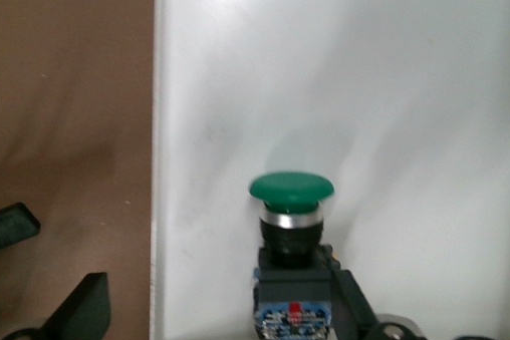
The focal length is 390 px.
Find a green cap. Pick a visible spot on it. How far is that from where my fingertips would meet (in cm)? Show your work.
Where the fingertips would meet: pixel (219, 279), depth: about 16.4 cm
Green cap: pixel (288, 192), depth: about 17.5 cm
Ahead = object depth - fingertip depth = 17.5 - 16.4 = 1.1 cm
Right of the fingertips: about 3.0 cm
Down from the fingertips: about -3.5 cm
Distance = sqrt(ahead^2 + right^2 + down^2) = sqrt(1.1^2 + 3.0^2 + (-3.5)^2) = 4.7 cm
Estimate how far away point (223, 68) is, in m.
0.210
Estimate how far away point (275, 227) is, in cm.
17.9
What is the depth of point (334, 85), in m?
0.208
